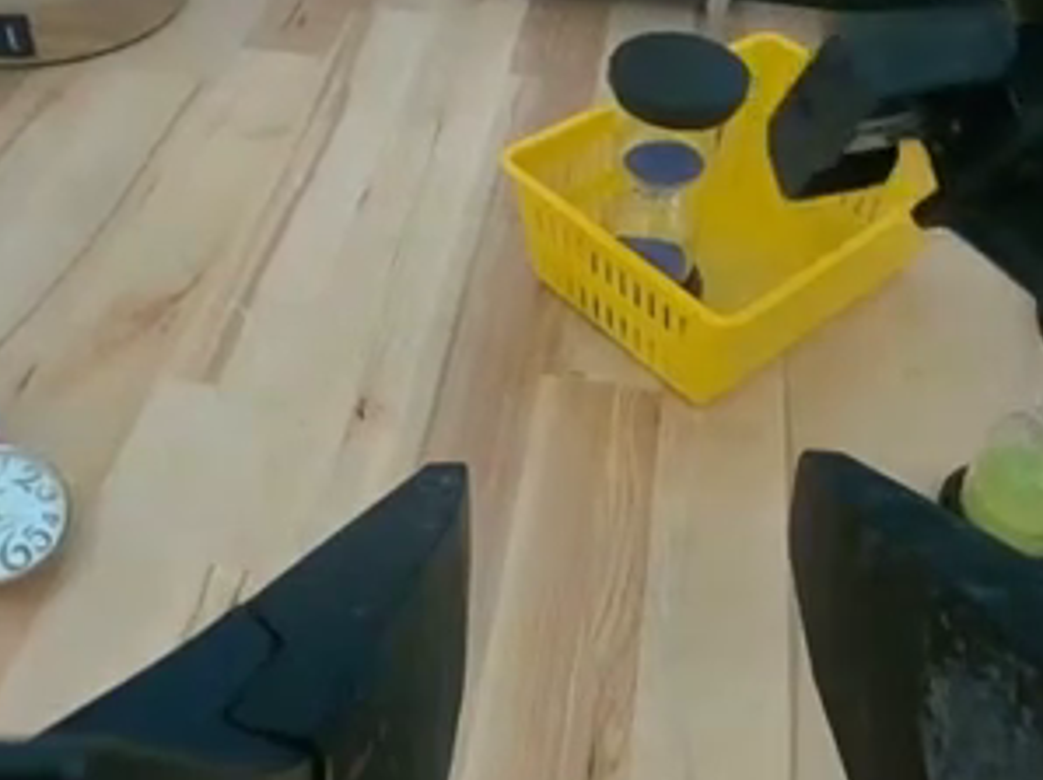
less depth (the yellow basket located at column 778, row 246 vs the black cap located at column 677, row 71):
black cap
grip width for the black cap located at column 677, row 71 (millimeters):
45
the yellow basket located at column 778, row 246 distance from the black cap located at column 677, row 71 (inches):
4.8
